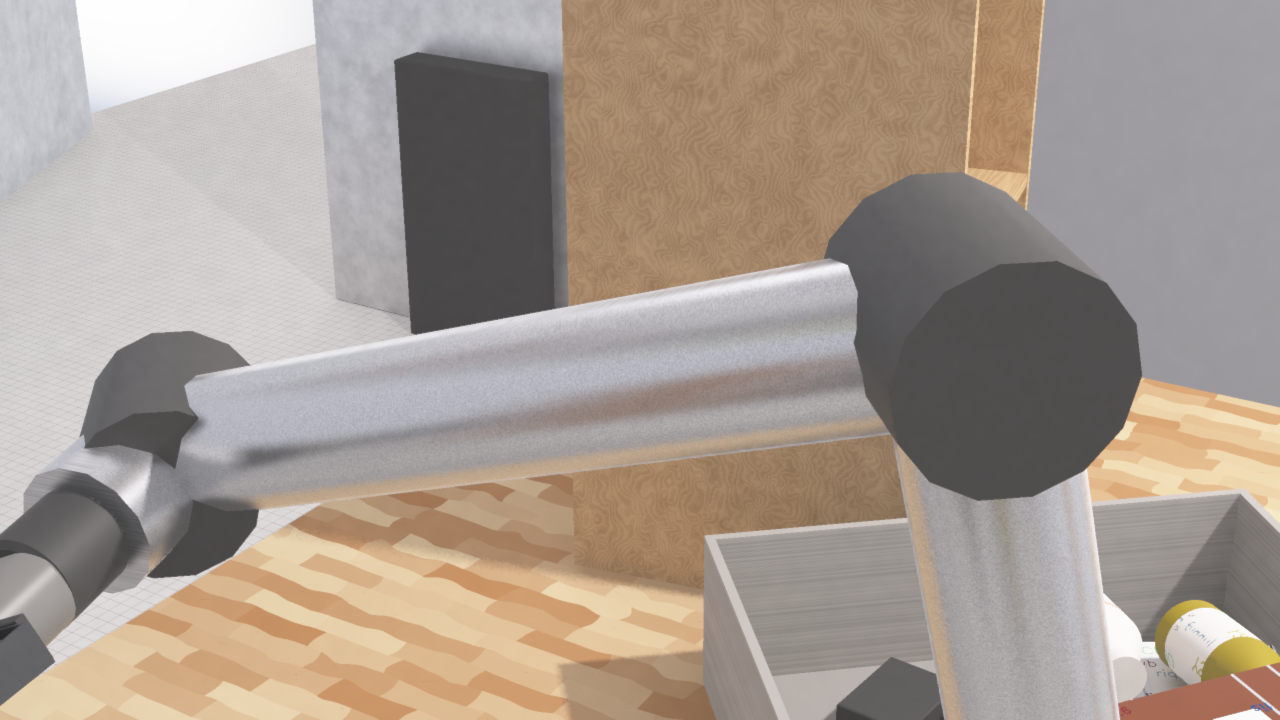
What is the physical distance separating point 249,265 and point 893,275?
4.176 meters

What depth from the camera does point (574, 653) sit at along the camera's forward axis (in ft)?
4.337

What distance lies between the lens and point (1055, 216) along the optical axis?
313.6cm

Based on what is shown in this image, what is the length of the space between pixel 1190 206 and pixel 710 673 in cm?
201.1

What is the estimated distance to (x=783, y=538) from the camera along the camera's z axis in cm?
124.3

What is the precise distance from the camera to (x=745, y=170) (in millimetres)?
1255

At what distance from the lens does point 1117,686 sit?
1.088m

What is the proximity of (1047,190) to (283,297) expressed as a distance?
2.053 m

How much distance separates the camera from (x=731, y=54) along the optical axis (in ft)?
4.021

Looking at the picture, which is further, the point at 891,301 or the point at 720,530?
the point at 720,530

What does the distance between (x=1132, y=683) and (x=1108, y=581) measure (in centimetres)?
22.2

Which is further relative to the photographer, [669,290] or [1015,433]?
[669,290]

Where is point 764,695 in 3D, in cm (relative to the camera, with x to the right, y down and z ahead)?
(7.5, 20.2, 107.6)

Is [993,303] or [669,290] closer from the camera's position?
[993,303]

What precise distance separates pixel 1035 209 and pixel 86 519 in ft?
8.477

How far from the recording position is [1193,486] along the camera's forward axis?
1557 millimetres

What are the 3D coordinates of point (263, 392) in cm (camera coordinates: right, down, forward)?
(-16.3, 1.4, 77.5)

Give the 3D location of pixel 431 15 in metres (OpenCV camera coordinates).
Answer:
(-0.458, -0.757, 3.928)

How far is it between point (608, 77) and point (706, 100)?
0.074m

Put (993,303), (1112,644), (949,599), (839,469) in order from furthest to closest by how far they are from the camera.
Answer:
(839,469)
(1112,644)
(949,599)
(993,303)

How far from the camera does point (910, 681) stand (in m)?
1.199

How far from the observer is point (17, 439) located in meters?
3.697

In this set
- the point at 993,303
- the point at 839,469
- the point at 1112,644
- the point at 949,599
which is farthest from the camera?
the point at 839,469
